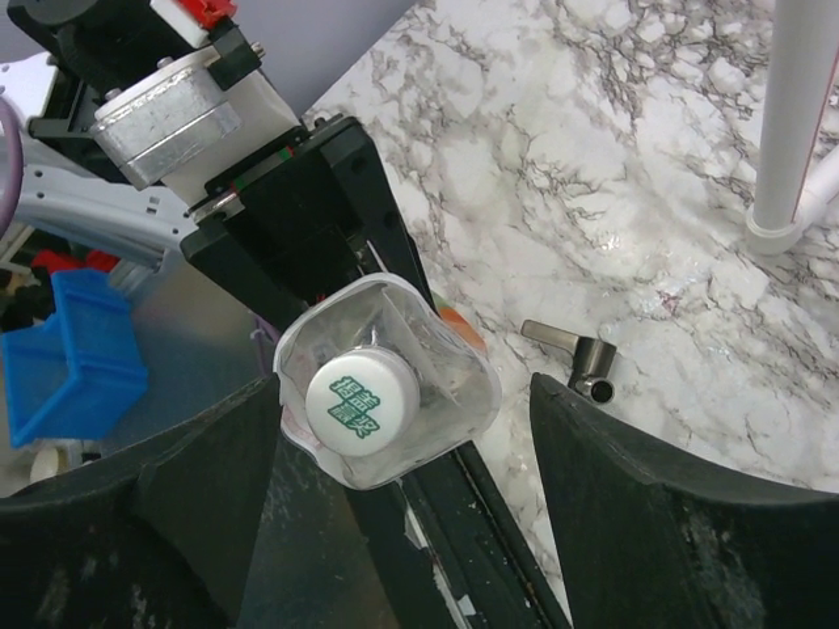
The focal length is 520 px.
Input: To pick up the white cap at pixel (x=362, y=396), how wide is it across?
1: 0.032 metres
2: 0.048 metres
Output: 1
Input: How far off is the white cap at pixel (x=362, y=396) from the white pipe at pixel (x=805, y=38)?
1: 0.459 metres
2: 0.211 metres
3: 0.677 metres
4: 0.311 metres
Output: 2
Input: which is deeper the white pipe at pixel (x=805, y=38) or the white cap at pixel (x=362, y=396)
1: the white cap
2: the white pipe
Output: 2
